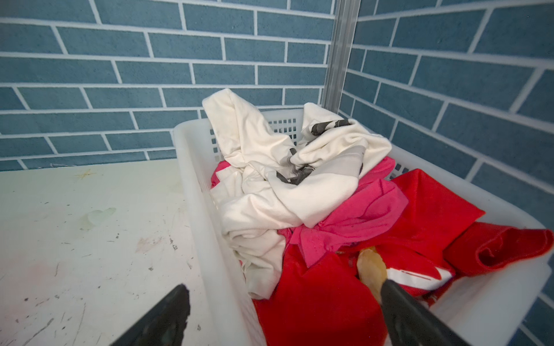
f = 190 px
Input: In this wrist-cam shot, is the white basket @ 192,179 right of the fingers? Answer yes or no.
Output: No
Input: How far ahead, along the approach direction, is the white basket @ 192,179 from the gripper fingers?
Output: 0.104 metres forward.
